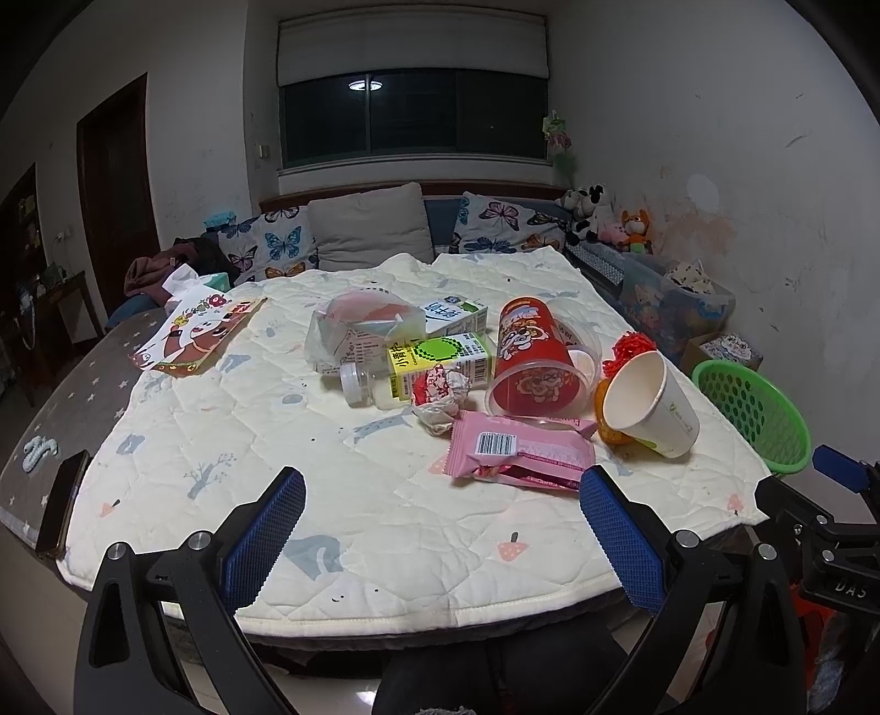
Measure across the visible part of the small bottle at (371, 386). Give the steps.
Physical span ≈ 4.2 cm
Edges: (370, 404), (373, 364)
Span in pixels = √((373 − 370)² + (404 − 364)²) = 40 px
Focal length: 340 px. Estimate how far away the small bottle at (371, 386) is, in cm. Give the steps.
Depth = focal length × physical span / span in pixels = 340 × 4.2 / 40 = 35.7 cm
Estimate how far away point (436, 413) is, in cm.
28.3
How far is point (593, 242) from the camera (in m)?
1.532
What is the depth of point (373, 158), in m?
2.058
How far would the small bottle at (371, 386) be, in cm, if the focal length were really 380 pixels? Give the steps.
Depth = focal length × physical span / span in pixels = 380 × 4.2 / 40 = 39.9 cm
